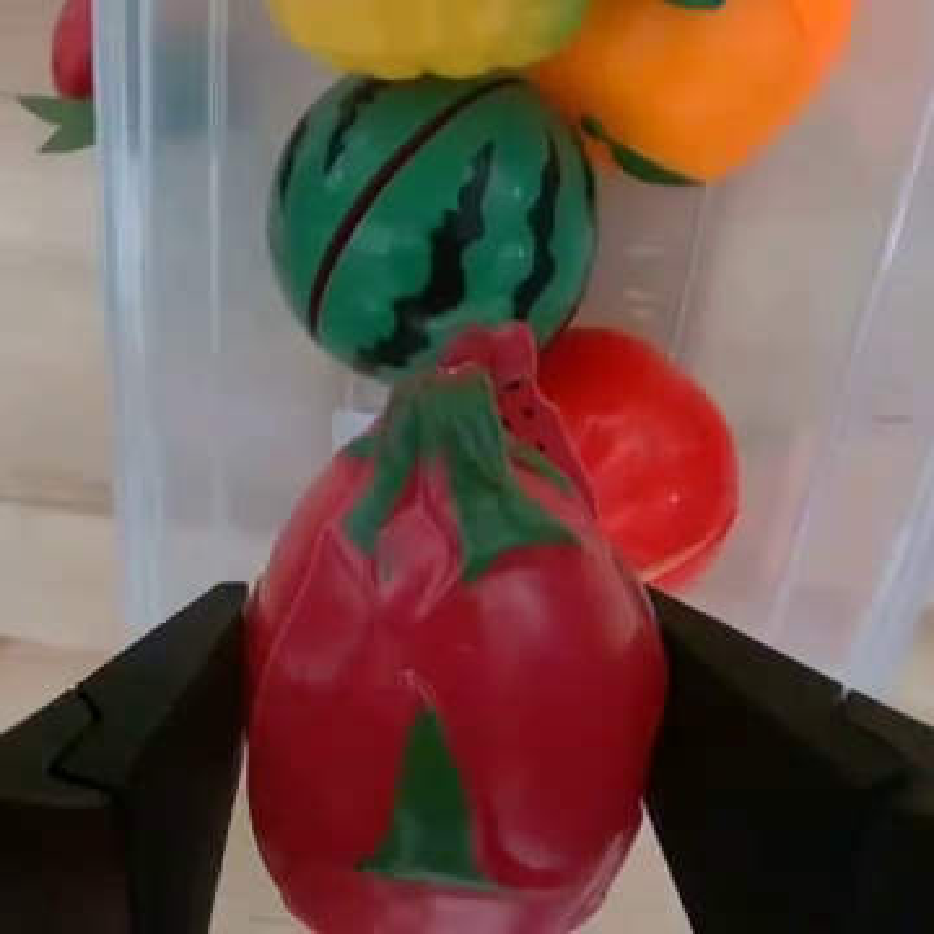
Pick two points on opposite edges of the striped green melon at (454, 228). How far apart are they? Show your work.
True size ≈ 5.3 cm
Endpoints: (268, 228), (595, 228)
Size in the image = 595 - 268 = 327 px
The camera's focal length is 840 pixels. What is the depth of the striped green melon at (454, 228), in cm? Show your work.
Distance = focal length * true size / size in the image = 840 * 5.3 / 327 = 13.6 cm
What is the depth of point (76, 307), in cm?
21.4
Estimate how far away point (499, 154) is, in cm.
12.4
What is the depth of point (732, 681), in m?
0.08
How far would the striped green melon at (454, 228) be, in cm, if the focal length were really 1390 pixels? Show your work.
Distance = focal length * true size / size in the image = 1390 * 5.3 / 327 = 22.5 cm
